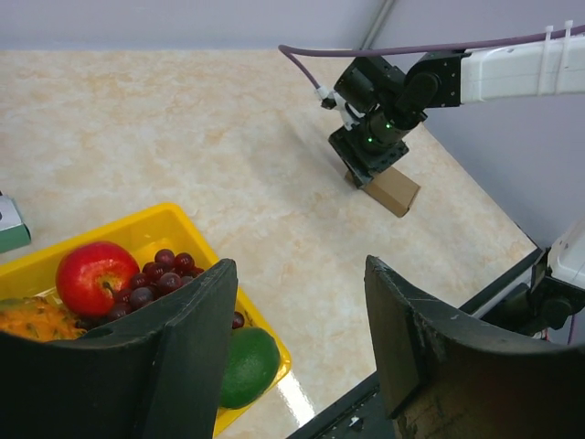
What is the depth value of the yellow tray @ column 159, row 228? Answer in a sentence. It's roughly 44.8 centimetres from the lens.
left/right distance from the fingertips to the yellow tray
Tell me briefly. Around 17.6 centimetres to the left.
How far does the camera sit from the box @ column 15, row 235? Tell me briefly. Approximately 39.1 centimetres.
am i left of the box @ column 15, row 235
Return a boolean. False
